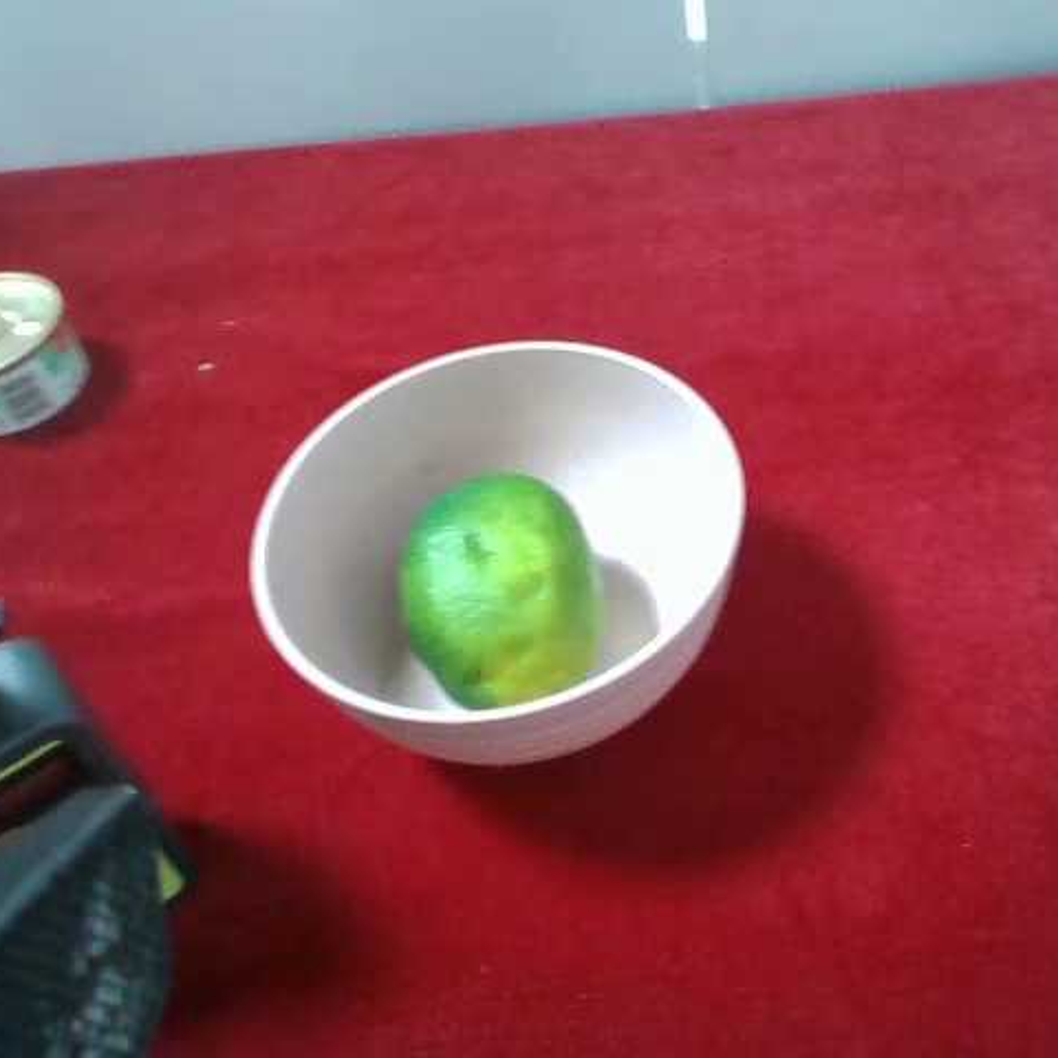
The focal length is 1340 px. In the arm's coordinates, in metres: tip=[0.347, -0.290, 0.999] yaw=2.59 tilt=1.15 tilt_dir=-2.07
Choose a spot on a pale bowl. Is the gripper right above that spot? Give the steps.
Pale bowl: pixel (666, 430)
Where the gripper would land: below the picture
Gap right in the picture ≈ -0.003 m
Gap up in the picture ≈ 0.266 m
Picture right, in the arm's axes = (cos(yaw), sin(yaw)) = (cos(2.59), sin(2.59)) = (-0.852, 0.524)
Picture up, in the arm's axes = (-sin(yaw), cos(yaw)) = (-0.524, -0.852)
Move = gap right × picture right + gap up × picture up = -0.003 × (-0.852, 0.524) + 0.266 × (-0.524, -0.852) = (-0.137, -0.228) m
New position = tip + move = (0.347, -0.290) + (-0.137, -0.228) = (0.210, -0.518) m
Length of the move = √((-0.137)² + (-0.228)²) = 0.266 m
Lined up (within 0.02 m)? 0.266 ≥ 0.02, so no
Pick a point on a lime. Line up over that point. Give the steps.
Lime: pixel (501, 587)
Where the gripper would land: below the picture
Gap right in the picture ≈ -0.056 m
Gap up in the picture ≈ 0.204 m
Picture right, in the arm's axes = (cos(yaw), sin(yaw)) = (cos(2.59), sin(2.59)) = (-0.852, 0.524)
Picture up, in the arm's axes = (-sin(yaw), cos(yaw)) = (-0.524, -0.852)
Move = gap right × picture right + gap up × picture up = -0.056 × (-0.852, 0.524) + 0.204 × (-0.524, -0.852) = (-0.059, -0.203) m
New position = tip + move = (0.347, -0.290) + (-0.059, -0.203) = (0.288, -0.493) m
Length of the move = √((-0.059)² + (-0.203)²) = 0.211 m
Lined up before the move (within 0.02 m)? 0.211 ≥ 0.02, so no
